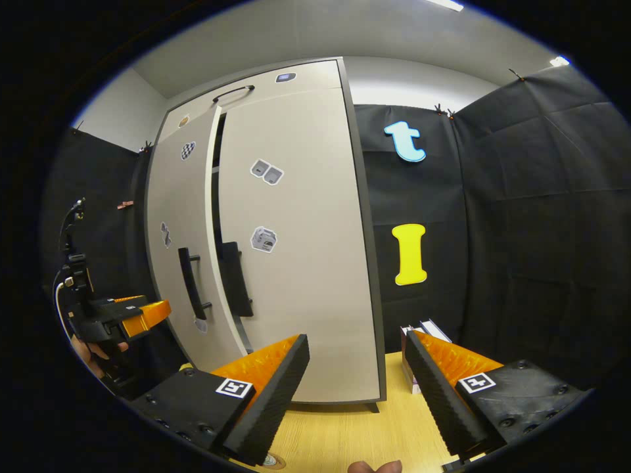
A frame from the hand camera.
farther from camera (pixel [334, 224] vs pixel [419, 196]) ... pixel [419, 196]
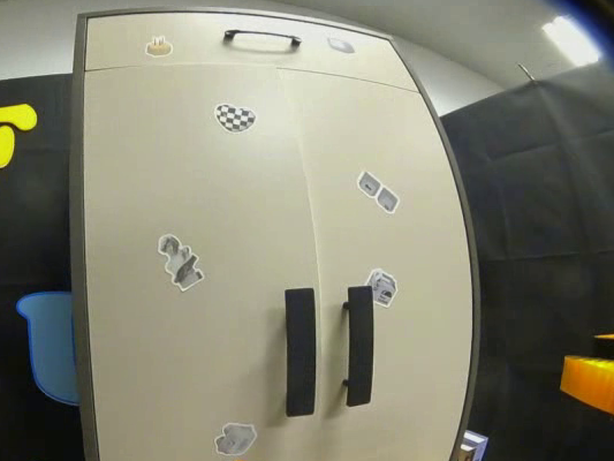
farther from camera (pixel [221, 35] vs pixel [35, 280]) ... pixel [35, 280]
